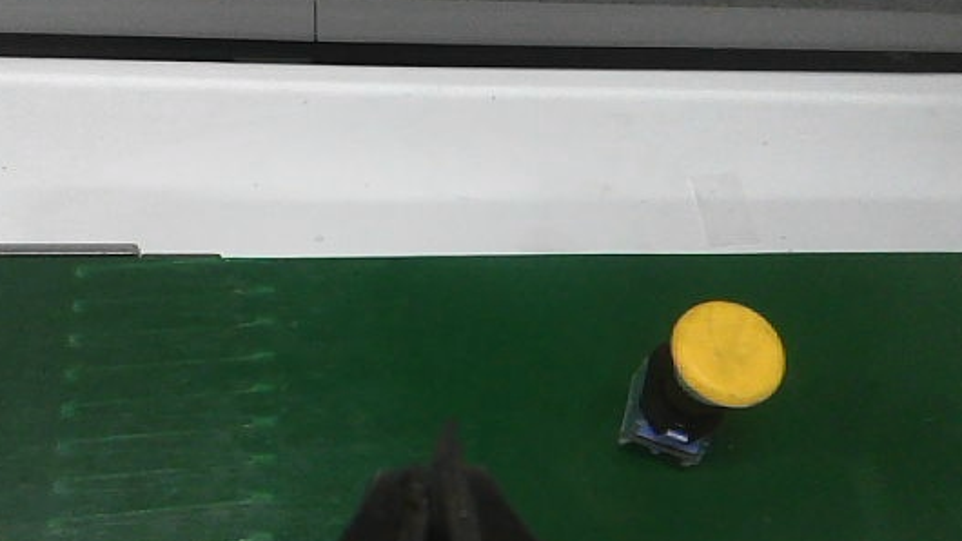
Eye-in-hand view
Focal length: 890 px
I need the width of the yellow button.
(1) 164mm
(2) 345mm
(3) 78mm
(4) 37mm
(4) 37mm
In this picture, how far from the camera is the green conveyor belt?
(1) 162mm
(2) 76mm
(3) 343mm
(3) 343mm
